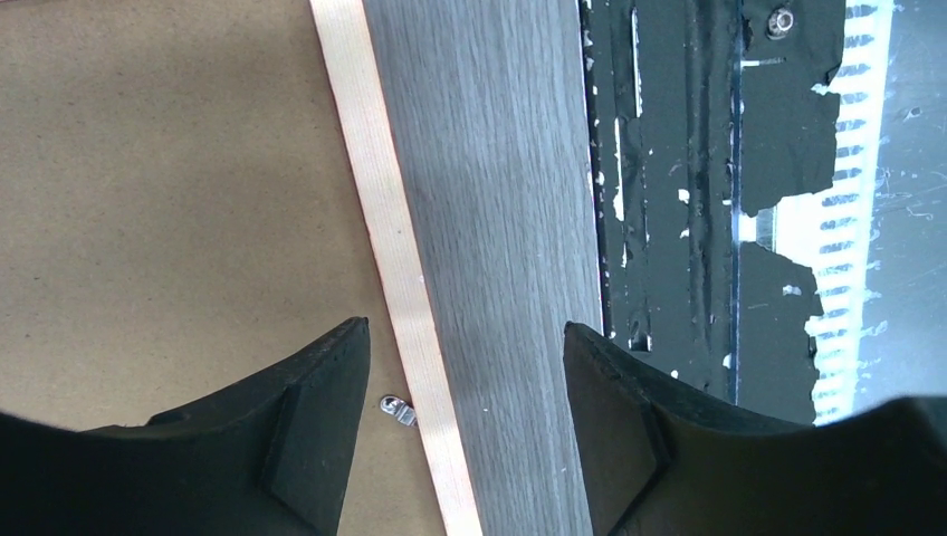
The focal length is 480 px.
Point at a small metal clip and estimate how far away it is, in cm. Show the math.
Pixel: (392, 404)
Edge pixels: (382, 399), (415, 420)
Size in pixels = sqrt((415 - 382)^2 + (420 - 399)^2) = 39 px
Real size: about 1.7 cm
Distance from the camera = focal length * real size / size in pixels = 480 * 1.7 / 39 = 20.9 cm
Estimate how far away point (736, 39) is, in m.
0.185
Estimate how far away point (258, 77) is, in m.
0.165
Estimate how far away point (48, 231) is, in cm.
16.8
